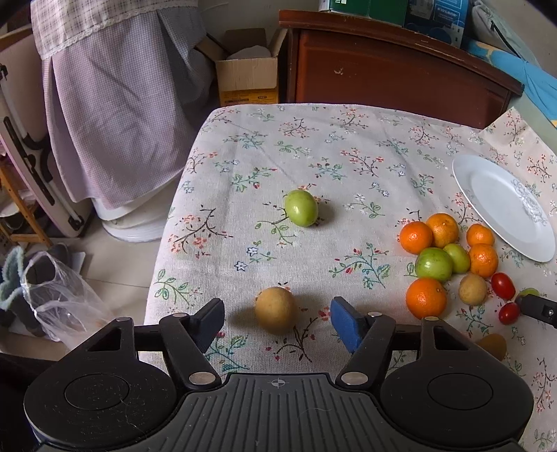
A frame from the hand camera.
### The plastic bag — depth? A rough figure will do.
312 mm

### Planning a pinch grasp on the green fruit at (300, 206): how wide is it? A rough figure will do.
28 mm

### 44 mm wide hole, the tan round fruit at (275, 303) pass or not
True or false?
true

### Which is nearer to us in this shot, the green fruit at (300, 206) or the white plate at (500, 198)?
the green fruit

